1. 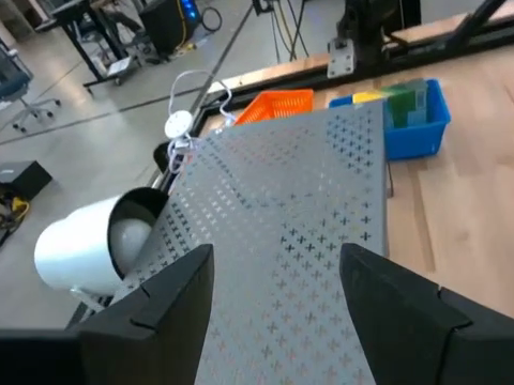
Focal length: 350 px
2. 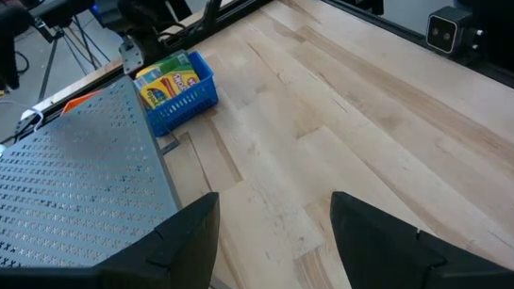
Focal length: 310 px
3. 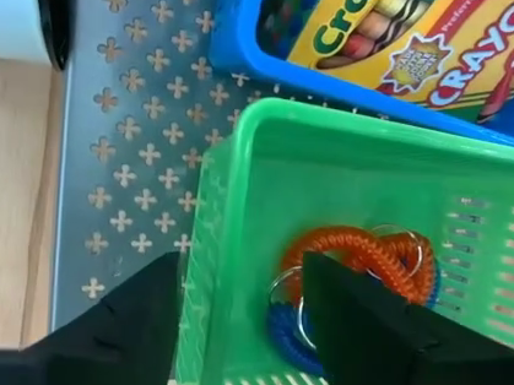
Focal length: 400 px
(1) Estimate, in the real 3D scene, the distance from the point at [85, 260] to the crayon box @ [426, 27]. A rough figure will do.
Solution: 5in
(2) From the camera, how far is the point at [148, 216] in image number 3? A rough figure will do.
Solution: 5in
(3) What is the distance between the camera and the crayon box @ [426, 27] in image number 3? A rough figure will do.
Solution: 5in
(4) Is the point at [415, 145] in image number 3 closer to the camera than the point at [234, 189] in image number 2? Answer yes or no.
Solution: Yes
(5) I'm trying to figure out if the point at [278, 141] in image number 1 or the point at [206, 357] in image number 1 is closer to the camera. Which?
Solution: The point at [206, 357] in image number 1
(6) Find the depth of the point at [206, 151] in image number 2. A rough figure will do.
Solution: 18in
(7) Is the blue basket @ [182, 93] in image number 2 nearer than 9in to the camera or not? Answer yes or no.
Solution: No
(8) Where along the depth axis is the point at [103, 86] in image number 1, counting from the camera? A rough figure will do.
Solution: 187in
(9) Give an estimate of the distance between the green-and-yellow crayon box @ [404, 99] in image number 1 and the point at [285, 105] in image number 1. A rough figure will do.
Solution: 9in
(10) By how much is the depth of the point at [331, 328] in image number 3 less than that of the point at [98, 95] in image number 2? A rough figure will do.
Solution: 12in
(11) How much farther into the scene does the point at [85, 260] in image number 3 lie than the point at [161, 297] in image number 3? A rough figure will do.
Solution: 2in
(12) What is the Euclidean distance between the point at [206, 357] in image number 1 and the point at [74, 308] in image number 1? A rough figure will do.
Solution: 77in
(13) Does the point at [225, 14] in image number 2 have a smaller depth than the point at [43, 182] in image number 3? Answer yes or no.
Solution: No
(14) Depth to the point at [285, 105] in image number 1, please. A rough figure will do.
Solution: 25in
